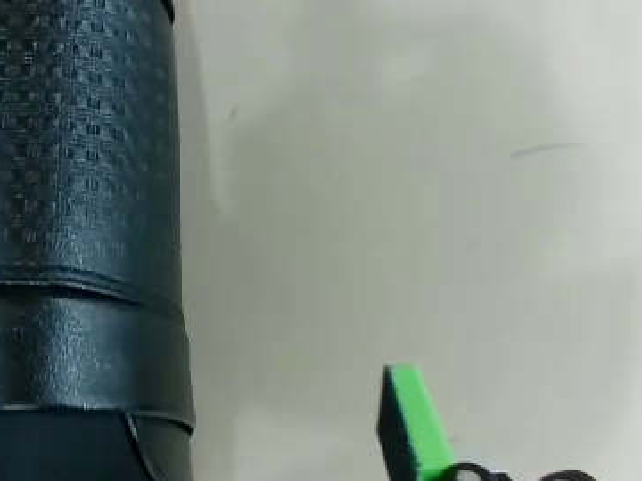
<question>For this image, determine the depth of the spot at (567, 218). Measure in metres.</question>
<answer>0.215 m.</answer>
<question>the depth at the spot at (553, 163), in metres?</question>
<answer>0.207 m.</answer>
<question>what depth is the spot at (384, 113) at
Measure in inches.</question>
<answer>7.5 in.</answer>
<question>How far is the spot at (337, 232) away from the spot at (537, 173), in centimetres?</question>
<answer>7.0 cm.</answer>
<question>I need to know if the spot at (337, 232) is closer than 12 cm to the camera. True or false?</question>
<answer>False.</answer>
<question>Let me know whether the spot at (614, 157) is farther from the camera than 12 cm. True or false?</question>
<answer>True.</answer>
